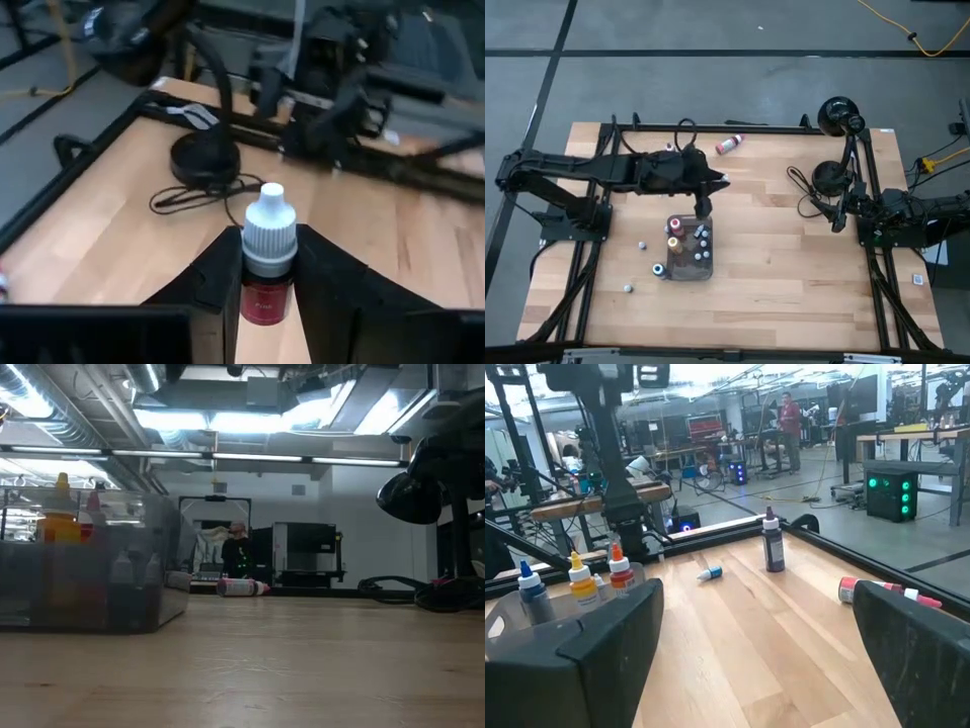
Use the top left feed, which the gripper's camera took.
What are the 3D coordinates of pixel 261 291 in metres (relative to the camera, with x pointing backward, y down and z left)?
(-0.094, 0.031, -0.006)

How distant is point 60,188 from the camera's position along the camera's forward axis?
1.646ft

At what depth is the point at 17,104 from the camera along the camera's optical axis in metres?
2.019

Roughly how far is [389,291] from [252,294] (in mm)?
41

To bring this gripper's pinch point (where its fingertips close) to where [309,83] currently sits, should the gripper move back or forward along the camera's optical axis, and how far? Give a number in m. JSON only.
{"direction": "forward", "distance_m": 0.304}

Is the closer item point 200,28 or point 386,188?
point 200,28

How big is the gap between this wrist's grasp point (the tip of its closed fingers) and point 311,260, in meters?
0.031

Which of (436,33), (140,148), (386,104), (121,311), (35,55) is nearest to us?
(121,311)

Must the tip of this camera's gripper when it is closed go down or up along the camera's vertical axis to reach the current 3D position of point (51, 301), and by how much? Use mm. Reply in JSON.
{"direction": "down", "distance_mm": 126}

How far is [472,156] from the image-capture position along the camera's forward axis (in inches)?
29.21

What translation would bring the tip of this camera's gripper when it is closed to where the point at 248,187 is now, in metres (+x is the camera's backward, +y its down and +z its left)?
(-0.435, -0.011, -0.005)

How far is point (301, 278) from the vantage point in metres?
0.076

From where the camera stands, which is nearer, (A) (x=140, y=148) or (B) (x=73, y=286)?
(B) (x=73, y=286)

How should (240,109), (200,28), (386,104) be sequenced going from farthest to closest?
(240,109) → (200,28) → (386,104)

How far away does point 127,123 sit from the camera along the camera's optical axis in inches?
25.55

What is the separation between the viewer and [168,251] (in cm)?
45.9

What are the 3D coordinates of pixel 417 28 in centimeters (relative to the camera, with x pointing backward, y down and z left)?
(-109.6, -50.2, -57.4)

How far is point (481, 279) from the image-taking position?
50.4 centimetres

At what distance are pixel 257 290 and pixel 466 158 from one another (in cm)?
80.4

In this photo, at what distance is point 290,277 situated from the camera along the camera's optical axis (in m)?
0.084

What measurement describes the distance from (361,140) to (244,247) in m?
0.678

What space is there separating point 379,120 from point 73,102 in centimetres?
219.2

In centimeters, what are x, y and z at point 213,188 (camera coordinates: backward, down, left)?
(-53.0, 1.1, 4.7)

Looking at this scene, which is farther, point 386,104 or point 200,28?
point 200,28

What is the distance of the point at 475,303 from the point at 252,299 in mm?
517

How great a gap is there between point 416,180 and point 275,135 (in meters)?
0.281

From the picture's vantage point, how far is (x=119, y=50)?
43.7 cm
